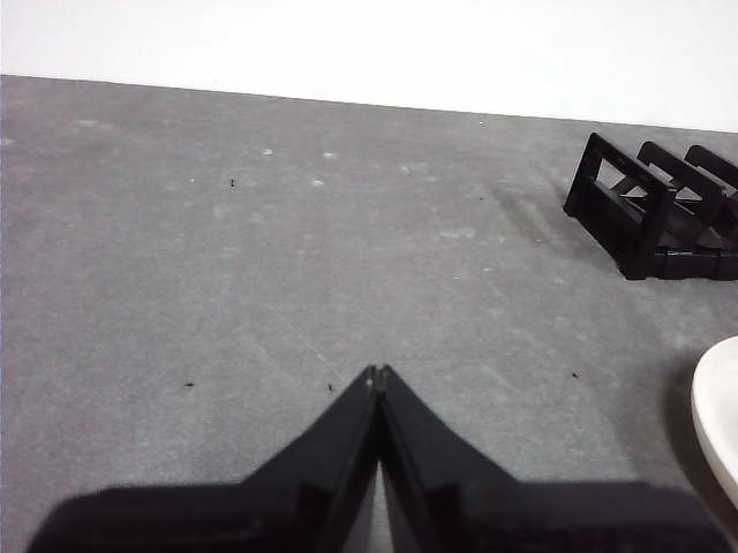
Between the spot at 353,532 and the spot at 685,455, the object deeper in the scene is the spot at 685,455.
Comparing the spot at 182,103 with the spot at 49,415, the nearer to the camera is the spot at 49,415.
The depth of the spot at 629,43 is 73 centimetres.
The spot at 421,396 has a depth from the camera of 29 centimetres.
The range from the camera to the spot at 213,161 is 50 centimetres.
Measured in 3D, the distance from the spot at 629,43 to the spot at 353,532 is 82 centimetres.
